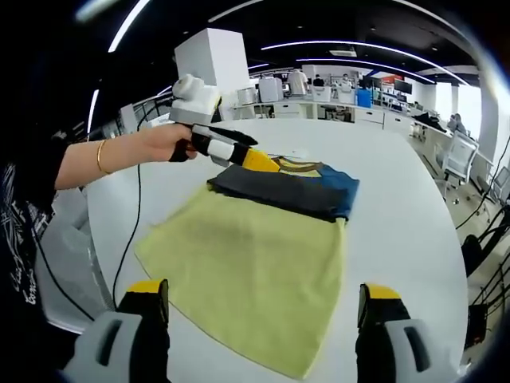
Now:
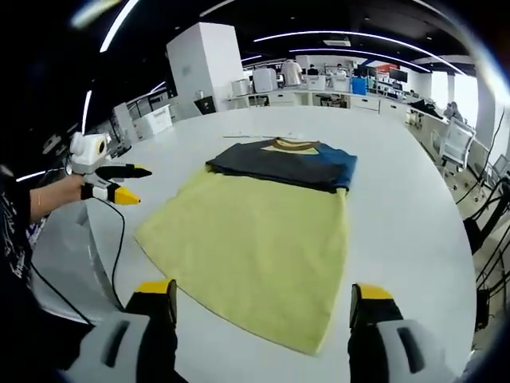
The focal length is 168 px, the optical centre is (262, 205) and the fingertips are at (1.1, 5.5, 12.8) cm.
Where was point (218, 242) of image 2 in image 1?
[216, 267]
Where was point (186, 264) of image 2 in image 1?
[185, 285]
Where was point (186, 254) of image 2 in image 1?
[185, 276]
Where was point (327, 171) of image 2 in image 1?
[327, 197]
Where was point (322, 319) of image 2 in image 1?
[311, 349]
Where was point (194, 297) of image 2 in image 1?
[189, 318]
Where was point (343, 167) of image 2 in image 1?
[344, 194]
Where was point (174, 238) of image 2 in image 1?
[173, 258]
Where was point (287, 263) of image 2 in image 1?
[281, 293]
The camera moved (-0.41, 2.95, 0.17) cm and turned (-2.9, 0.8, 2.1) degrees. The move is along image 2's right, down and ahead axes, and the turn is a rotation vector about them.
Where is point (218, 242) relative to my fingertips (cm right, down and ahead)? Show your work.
In image 1: (216, 267)
Lens distortion: too large to triangulate
Depth by eye ≈ 22.7 cm
Right of the camera ≈ -6.1 cm
Down from the camera ≈ 5.3 cm
Offset = (right, down, depth) − fingertips = (-6.1, 5.3, 22.7) − (1.1, 5.5, 12.8) = (-7.2, -0.2, 9.9) cm
Is that point where the fingertips would close? no
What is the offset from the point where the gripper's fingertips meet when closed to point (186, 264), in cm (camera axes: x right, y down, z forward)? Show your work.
In image 1: (185, 285)
Lens distortion: too large to triangulate
Depth by eye ≈ 20.5 cm
Right of the camera ≈ -10.4 cm
Down from the camera ≈ 8.2 cm
Offset = (right, down, depth) − fingertips = (-10.4, 8.2, 20.5) − (1.1, 5.5, 12.8) = (-11.5, 2.7, 7.7) cm
Is that point where the fingertips would close? no
